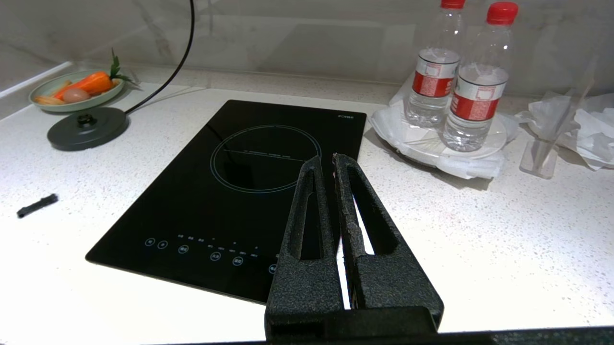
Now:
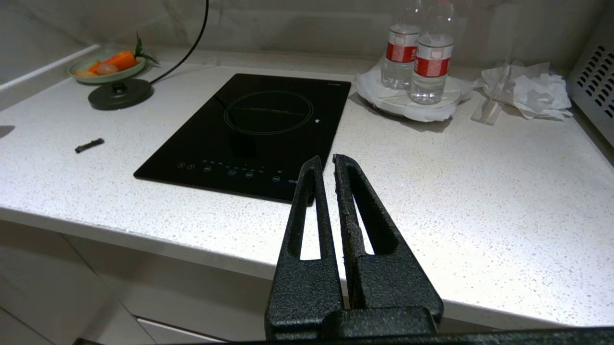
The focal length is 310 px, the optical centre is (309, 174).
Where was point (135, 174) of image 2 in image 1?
[88, 256]
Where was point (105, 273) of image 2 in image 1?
out of view
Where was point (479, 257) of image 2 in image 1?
out of view
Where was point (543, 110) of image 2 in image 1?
[612, 159]
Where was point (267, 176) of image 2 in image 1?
[262, 265]
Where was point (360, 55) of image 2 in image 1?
[376, 80]
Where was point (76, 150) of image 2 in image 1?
[19, 213]
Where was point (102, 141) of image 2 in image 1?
[56, 198]
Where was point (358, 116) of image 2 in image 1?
[378, 163]
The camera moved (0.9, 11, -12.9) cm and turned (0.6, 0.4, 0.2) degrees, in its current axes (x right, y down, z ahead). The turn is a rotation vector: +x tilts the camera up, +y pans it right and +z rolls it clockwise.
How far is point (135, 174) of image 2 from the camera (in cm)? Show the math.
Match in image 1: (88, 256)
Lens distortion: small
Without the rotation = (88, 256) rotated by (-0.6, -0.4, -0.2) degrees = (84, 261)
Parallax in y = 261 - 174 = 87 px
Pixels from centre = 261 - 174 = 87 px
Depth = (focal length * move down - pixels from centre * move ahead) / parallax = (310 * 11 - 87 * (-12.9)) / 87 = (3410 - (-1122.3)) / 87 = 4532.3 / 87 = 52.1 cm
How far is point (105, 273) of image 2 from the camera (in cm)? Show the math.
Match in image 1: out of view, so can't triangulate
Depth ~ 61.6 cm
